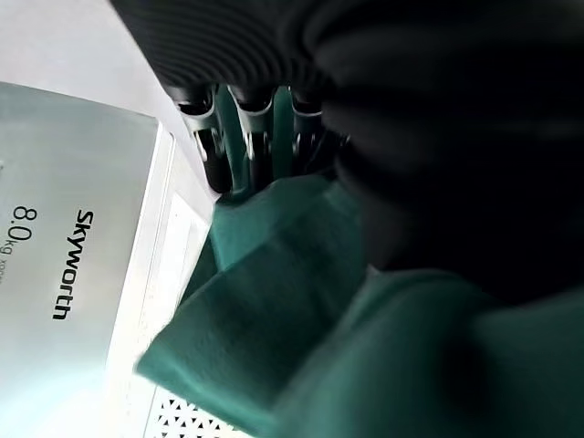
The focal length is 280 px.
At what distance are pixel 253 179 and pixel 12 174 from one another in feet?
0.510

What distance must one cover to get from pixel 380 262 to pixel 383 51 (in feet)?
0.142

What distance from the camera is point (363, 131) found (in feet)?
0.200

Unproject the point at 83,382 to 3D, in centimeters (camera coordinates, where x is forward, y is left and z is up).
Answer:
(17.8, 13.5, -9.3)

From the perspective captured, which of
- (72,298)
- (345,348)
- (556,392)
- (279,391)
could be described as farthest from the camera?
(72,298)

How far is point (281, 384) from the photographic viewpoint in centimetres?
8.9

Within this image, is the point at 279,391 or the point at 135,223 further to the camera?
the point at 135,223

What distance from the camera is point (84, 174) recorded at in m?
0.187

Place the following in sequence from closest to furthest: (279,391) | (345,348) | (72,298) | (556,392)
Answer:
(556,392) < (345,348) < (279,391) < (72,298)

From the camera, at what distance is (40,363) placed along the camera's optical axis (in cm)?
17.1

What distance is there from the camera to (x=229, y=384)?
0.326 feet

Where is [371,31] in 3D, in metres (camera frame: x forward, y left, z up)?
(0.042, -0.011, 0.030)

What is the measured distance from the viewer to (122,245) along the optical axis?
190mm

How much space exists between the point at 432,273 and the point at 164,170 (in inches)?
8.47

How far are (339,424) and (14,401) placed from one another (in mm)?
213

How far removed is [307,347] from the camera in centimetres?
9.1

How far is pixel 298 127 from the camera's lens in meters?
0.119

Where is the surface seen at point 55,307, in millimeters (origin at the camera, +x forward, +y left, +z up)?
(176, 151, -45)

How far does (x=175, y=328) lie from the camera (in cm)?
10.7

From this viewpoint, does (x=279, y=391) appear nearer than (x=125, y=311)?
Yes

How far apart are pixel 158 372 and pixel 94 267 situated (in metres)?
0.113

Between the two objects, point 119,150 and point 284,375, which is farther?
point 119,150
